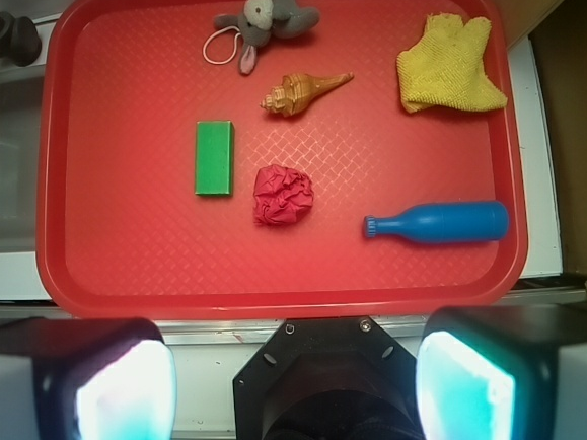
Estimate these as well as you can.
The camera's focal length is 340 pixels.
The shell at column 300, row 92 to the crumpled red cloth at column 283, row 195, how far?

8.9 centimeters

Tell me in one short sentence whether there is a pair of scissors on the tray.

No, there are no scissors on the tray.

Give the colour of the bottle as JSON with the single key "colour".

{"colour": "blue"}

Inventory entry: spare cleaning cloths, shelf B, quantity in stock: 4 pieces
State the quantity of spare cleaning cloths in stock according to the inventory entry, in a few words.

4 pieces

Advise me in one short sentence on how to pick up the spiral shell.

Grip it gently around its wider body so that the thin, pointed end doesn't snap.

